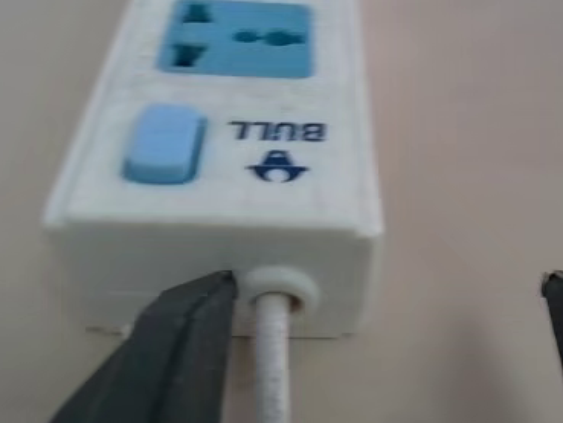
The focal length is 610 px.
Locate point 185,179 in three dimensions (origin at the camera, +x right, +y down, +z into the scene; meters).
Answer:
(-0.016, -0.005, 0.105)

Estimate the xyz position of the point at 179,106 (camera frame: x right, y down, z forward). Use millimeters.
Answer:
(-19, -19, 116)

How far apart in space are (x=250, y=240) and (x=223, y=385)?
0.024 m

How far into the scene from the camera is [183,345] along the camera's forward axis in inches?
2.87

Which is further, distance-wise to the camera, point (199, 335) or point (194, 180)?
point (194, 180)

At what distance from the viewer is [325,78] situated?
5.17 inches

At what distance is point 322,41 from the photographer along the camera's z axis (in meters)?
0.142

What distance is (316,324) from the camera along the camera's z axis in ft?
0.405

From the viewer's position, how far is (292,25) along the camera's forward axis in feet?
0.480

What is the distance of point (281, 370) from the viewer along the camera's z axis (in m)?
0.104

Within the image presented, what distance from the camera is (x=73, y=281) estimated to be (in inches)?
4.40

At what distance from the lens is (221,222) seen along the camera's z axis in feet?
0.329

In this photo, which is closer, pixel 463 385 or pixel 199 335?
pixel 199 335

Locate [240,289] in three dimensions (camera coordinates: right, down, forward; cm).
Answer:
(-0.7, 1.4, 11.0)

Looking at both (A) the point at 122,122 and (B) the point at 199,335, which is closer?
(B) the point at 199,335

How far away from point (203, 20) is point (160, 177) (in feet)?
0.196

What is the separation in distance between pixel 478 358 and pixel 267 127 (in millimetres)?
66

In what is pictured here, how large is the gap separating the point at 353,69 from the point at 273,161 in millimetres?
37

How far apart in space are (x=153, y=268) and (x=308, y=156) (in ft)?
0.113

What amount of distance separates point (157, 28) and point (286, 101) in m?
0.039

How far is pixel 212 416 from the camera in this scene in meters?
0.087
